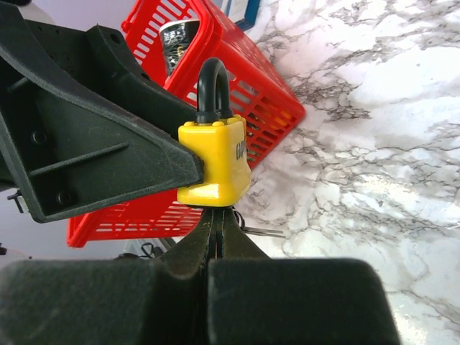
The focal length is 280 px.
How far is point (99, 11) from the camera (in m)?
0.655
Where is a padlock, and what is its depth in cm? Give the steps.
Position in the image: (216, 136)
Opposite edges: (213, 206), (215, 58)
Size in the image = √((215 − 213)² + (206 − 58)²) = 148 px
Actual size ≈ 6.4 cm
Distance = focal length × actual size / size in the image = 280 × 6.4 / 148 = 12.1 cm
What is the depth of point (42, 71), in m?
0.119
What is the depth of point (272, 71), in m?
0.477
